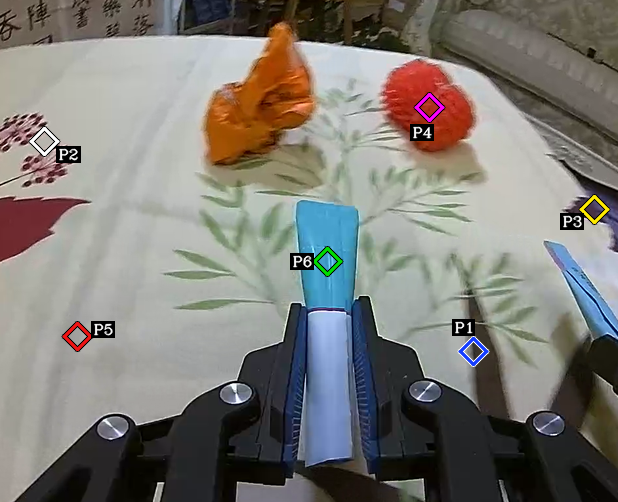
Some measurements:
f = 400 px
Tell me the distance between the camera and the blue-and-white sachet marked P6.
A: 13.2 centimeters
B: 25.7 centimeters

A

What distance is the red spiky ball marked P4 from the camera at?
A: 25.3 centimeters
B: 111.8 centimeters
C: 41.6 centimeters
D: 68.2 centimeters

A

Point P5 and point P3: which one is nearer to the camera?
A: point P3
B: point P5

B

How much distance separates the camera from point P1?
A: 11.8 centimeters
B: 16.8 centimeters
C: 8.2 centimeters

B

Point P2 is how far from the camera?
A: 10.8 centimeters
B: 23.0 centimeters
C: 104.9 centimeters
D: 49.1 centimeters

B

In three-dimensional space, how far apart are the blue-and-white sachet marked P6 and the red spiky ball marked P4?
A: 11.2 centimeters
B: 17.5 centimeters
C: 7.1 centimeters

B

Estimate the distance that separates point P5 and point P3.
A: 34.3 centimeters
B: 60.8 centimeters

A

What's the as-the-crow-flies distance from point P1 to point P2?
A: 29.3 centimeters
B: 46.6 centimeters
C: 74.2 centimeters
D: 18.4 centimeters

A

